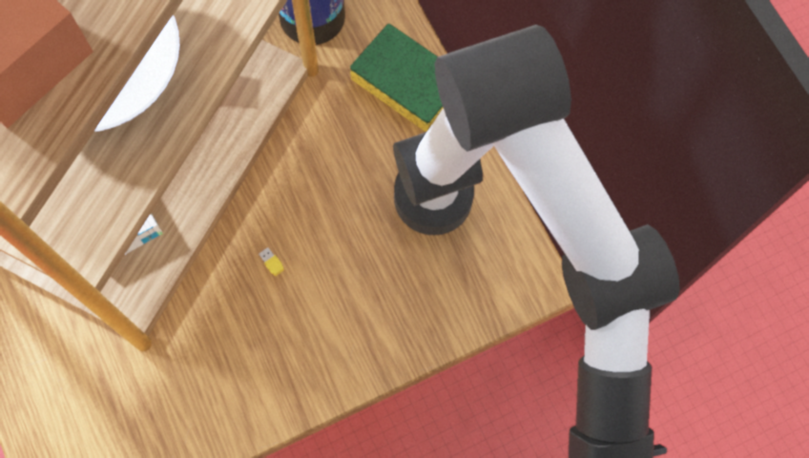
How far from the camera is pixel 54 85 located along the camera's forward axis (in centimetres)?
68.6

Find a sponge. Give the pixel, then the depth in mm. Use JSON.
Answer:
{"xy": [400, 75], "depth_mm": 1071}

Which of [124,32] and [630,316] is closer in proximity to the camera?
[124,32]

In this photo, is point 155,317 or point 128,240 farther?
point 155,317

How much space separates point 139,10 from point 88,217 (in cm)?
21.5

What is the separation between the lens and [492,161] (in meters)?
1.072

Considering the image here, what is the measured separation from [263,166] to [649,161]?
474mm

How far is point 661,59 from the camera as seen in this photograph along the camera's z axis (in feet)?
3.483

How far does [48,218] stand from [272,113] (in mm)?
302

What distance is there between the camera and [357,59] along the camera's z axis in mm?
1076

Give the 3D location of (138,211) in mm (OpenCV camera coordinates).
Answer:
(-229, -15, 844)

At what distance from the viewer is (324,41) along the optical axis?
1112 millimetres

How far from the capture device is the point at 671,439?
65.45 inches

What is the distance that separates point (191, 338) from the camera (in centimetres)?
100.5

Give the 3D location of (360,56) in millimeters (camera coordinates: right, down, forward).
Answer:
(-49, -189, 1078)

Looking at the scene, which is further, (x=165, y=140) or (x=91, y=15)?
(x=165, y=140)

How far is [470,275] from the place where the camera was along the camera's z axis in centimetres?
103.1

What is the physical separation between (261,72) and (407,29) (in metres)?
0.175
